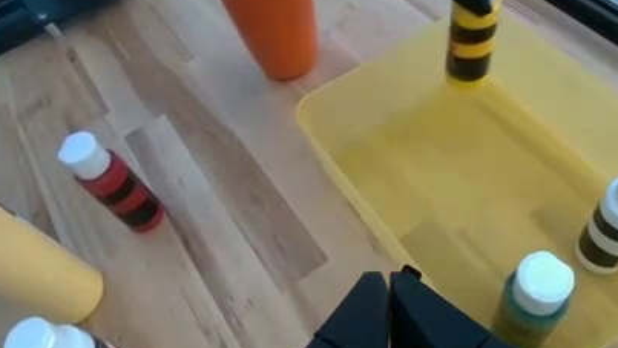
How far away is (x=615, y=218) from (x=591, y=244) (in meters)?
0.041

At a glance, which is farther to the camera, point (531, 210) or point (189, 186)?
point (189, 186)

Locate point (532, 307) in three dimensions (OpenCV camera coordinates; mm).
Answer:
(111, 66, 234)

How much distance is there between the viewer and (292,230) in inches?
15.52

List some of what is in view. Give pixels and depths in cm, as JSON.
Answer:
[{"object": "striped paint bottle", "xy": [471, 34], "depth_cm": 34.6}]

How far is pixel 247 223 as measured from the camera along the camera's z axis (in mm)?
408

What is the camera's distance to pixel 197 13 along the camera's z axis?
0.578 meters

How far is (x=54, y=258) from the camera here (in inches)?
13.84

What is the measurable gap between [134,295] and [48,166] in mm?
180

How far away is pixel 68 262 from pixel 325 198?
0.196 m

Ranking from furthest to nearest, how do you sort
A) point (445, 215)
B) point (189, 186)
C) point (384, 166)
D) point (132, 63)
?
point (132, 63) → point (189, 186) → point (384, 166) → point (445, 215)

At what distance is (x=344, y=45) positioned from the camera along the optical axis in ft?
1.640

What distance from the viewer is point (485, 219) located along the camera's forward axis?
0.363 m

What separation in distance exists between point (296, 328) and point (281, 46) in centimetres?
24.2

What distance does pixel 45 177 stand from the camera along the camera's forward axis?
1.590ft

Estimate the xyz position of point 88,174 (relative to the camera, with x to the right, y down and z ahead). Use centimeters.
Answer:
(-15.3, 0.1, 35.8)

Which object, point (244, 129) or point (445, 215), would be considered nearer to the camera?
point (445, 215)

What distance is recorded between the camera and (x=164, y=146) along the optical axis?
0.474 m
